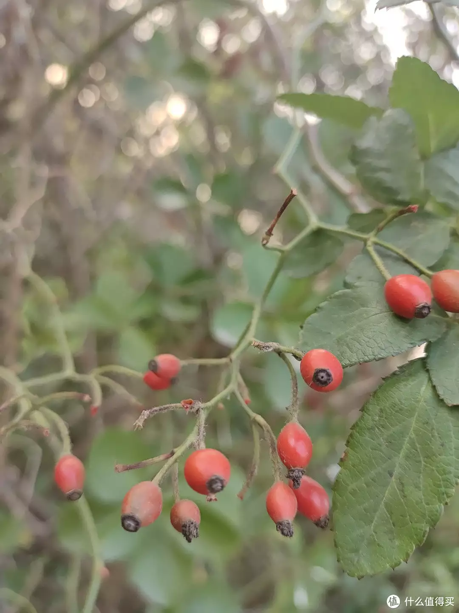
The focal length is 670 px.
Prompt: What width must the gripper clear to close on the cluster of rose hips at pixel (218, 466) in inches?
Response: 1.6

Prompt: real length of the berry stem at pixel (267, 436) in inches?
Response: 0.7

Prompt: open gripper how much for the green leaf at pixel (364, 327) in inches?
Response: 0.5

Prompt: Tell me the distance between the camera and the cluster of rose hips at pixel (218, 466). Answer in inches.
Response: 4.2

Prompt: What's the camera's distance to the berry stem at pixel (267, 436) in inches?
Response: 4.7

